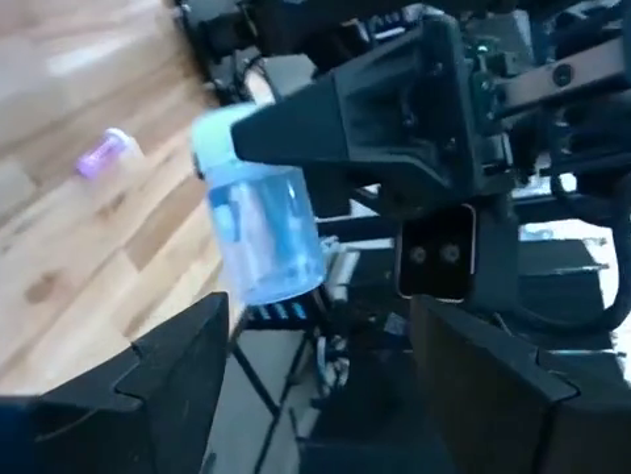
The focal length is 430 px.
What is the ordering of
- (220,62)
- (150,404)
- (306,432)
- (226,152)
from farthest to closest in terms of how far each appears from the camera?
1. (306,432)
2. (220,62)
3. (226,152)
4. (150,404)

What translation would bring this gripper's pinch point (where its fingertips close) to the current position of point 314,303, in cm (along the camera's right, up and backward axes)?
(-0.6, -11.7, -77.2)

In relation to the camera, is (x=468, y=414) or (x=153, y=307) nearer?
(x=468, y=414)

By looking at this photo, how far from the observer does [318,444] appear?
8.140 feet

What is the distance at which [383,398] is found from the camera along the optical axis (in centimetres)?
257.4

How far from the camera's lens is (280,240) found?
154mm

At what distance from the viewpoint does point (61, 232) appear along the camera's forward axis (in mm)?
401

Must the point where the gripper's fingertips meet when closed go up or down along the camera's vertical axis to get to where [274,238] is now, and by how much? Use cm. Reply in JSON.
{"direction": "up", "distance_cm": 1.9}

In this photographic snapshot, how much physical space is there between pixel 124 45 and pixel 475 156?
0.491 metres

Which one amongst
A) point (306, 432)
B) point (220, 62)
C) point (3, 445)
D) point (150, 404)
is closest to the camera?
point (3, 445)

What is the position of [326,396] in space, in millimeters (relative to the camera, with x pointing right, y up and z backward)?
(66, -1002, -2671)

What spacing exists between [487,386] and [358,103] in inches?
4.19

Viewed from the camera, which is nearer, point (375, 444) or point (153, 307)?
point (153, 307)

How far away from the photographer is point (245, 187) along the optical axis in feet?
0.503

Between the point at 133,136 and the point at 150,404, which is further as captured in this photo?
the point at 133,136

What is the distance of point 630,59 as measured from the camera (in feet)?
0.467

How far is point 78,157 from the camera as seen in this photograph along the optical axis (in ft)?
1.404

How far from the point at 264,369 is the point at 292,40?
6.417 feet

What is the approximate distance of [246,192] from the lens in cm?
15.3

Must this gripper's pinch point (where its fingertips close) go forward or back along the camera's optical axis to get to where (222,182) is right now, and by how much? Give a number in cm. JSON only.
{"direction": "forward", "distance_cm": 4.5}

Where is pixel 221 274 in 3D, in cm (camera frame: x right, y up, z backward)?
(-14.2, -5.6, -63.1)

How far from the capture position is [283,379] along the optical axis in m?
2.435

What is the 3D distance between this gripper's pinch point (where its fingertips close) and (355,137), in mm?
71

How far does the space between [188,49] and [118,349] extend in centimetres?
43.0

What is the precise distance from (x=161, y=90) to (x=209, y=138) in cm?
46.1

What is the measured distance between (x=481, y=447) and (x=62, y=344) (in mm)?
423

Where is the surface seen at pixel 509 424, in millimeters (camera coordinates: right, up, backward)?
(31, -30, -71)
